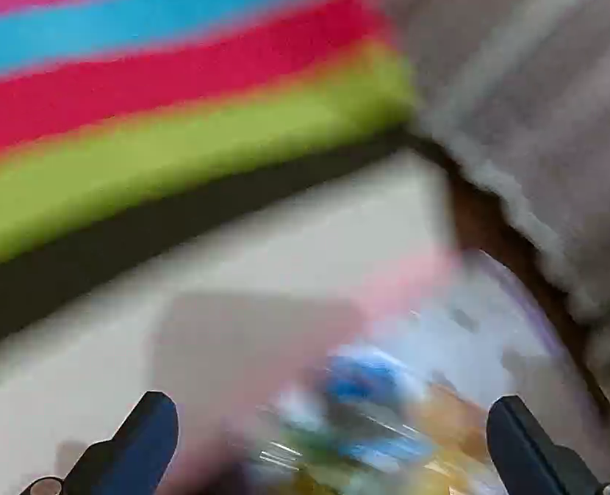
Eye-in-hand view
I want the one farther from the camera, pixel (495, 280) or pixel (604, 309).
pixel (604, 309)
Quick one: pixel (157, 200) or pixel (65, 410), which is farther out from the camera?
pixel (157, 200)
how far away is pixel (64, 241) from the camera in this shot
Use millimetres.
167
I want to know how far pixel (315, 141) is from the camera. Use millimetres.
263
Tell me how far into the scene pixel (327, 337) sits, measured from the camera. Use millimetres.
207
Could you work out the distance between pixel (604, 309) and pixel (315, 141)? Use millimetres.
1624
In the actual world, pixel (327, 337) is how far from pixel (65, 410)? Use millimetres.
119
